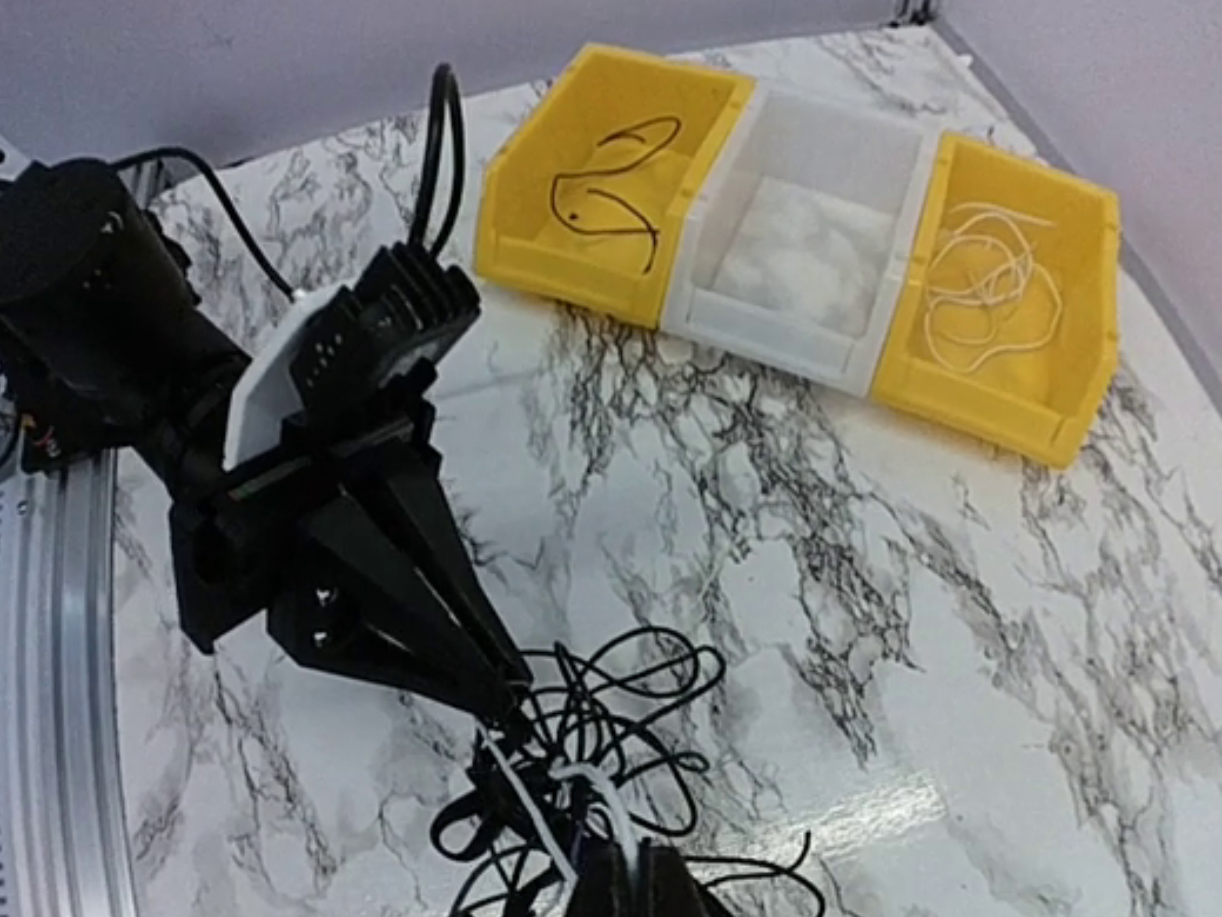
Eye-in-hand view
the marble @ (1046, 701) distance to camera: 0.366 metres
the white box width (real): 0.118 metres
